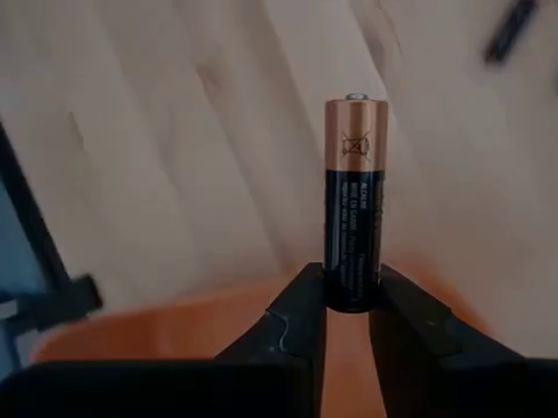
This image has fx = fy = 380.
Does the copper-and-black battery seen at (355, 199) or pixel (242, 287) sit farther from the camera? Pixel (242, 287).
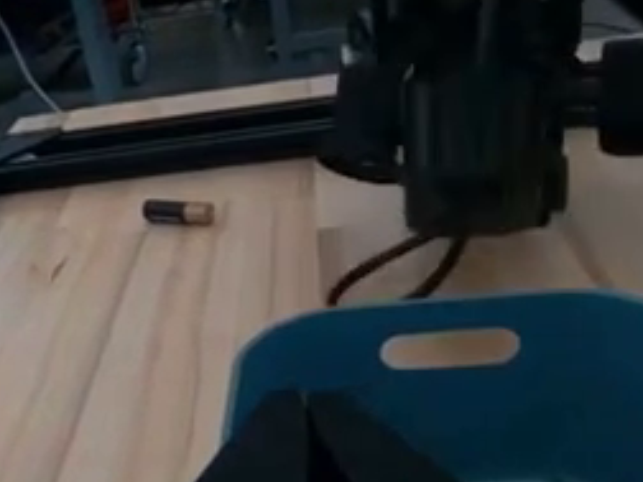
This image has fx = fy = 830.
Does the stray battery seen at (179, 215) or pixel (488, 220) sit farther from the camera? The stray battery seen at (179, 215).
